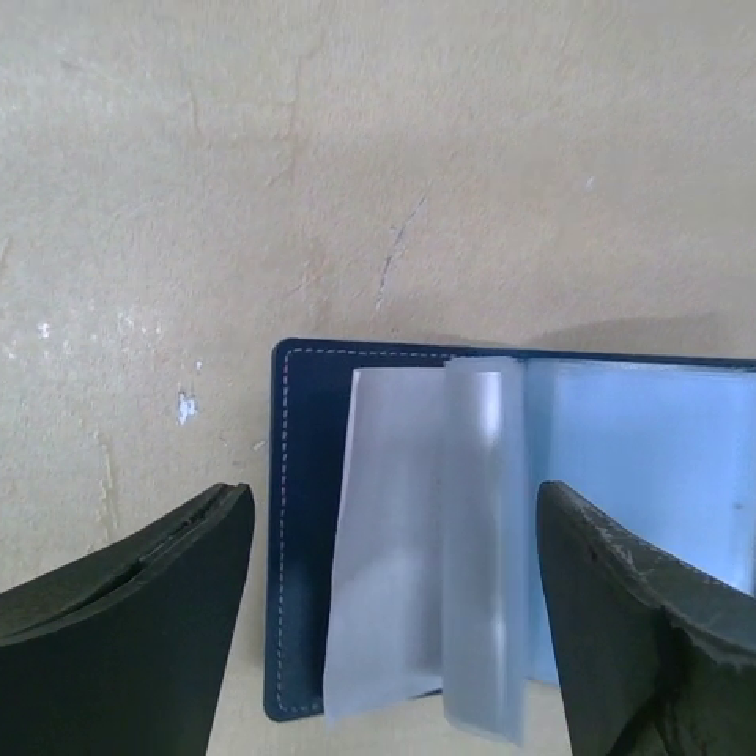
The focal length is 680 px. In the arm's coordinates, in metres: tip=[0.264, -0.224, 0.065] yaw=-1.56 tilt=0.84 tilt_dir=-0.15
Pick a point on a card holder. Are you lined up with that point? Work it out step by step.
Card holder: at (312, 363)
Spot straight below the gripper: (380, 484)
Offset right in the picture ~ -0.017 m
Offset up in the picture ~ 0.030 m
Picture right, in the arm's axes = (cos(yaw), sin(yaw)) = (cos(-1.56), sin(-1.56)) = (0.011, -1.000)
Picture up, in the arm's axes = (-sin(yaw), cos(yaw)) = (1.000, 0.011)
Move = offset right * picture right + offset up * picture up = -0.017 * (0.011, -1.000) + 0.030 * (1.000, 0.011) = (0.030, 0.017) m
Goal = tip + move = (0.264, -0.224) + (0.030, 0.017) = (0.294, -0.207) m
Distance to move = sqrt(0.030**2 + 0.017**2) = 0.034 m
Lined up (within 0.02 m)? 0.034 >= 0.02, so no
